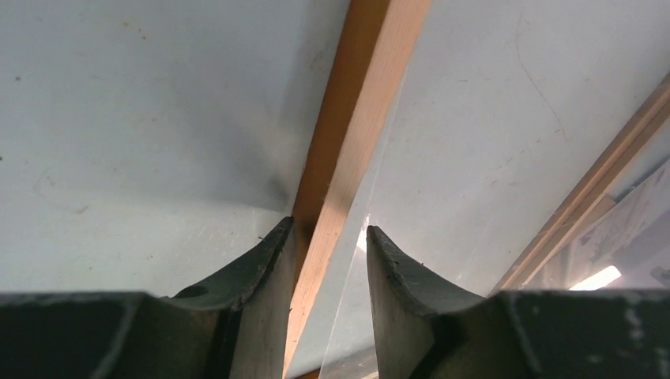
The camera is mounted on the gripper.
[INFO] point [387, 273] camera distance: 9.3 cm
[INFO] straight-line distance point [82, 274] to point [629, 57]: 33.4 cm
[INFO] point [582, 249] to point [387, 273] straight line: 59.3 cm
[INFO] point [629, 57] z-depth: 22.9 cm
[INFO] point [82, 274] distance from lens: 12.4 cm
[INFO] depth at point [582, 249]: 54.1 cm
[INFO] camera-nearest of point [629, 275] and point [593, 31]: point [593, 31]
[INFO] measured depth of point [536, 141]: 23.8 cm
